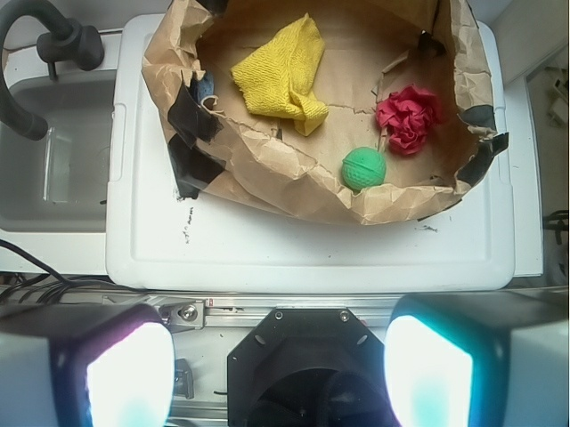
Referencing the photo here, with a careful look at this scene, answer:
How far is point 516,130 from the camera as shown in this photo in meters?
0.305

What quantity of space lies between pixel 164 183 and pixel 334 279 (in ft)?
0.646

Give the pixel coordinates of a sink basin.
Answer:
(53, 151)

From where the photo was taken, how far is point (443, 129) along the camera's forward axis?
10.38 inches

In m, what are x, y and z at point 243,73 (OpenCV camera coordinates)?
(-0.026, -0.138, 0.276)

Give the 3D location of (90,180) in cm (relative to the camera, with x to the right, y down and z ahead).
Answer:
(-19.9, -4.2, 31.6)

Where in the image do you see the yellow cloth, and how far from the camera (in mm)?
[280, 75], 263 mm

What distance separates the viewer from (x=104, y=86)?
32.2 centimetres

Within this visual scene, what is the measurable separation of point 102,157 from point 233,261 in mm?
187

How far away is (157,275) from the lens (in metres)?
0.291

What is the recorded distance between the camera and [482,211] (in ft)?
0.977

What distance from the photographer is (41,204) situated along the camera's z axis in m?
0.314

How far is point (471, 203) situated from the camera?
29.8 centimetres

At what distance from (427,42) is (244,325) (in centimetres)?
34.0

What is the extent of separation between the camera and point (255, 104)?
0.927 feet

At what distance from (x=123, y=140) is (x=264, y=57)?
6.62 inches
